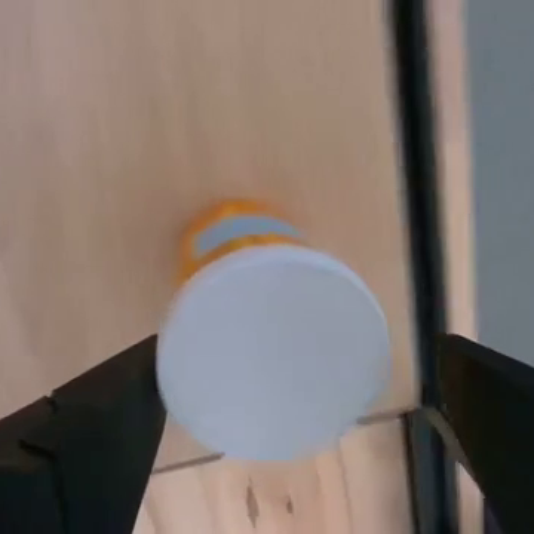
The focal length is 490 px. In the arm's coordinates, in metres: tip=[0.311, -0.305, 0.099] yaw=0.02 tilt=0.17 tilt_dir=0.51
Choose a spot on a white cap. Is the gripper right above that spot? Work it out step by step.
White cap: pixel (273, 350)
Where the gripper would land: (310, 352)
Offset right in the image ≈ -0.011 m
Offset up in the image ≈ 0.006 m
Image right, in the arm's axes = (cos(yaw), sin(yaw)) = (cos(0.02), sin(0.02)) = (1.000, 0.020)
Image up, in the arm's axes = (-sin(yaw), cos(yaw)) = (-0.020, 1.000)
Move = offset right × image right + offset up × image up = -0.011 × (1.000, 0.020) + 0.006 × (-0.020, 1.000) = (-0.011, 0.006) m
New position = tip + move = (0.311, -0.305) + (-0.011, 0.006) = (0.300, -0.299) m
Length of the move = √((-0.011)² + 0.006²) = 0.013 m
Lined up (within 0.02 m)? 0.013 < 0.02, so yes
